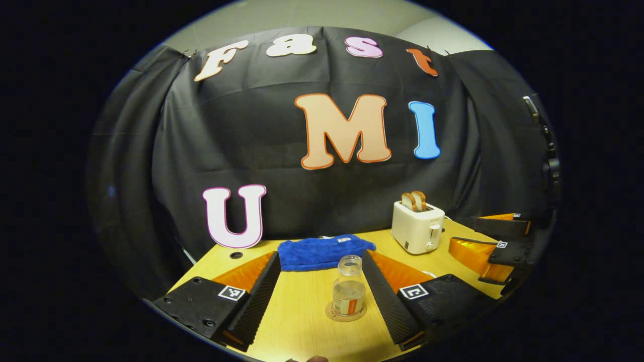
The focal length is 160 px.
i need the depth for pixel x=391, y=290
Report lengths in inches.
Pixel x=391, y=290 sits about 2.7 in away.
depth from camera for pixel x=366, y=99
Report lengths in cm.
I'd say 53.1 cm.
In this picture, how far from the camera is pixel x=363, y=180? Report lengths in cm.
Depth: 59.8 cm.
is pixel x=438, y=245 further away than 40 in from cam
no
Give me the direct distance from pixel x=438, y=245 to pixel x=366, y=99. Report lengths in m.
About 0.679 m apart.
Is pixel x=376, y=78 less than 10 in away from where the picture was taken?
no
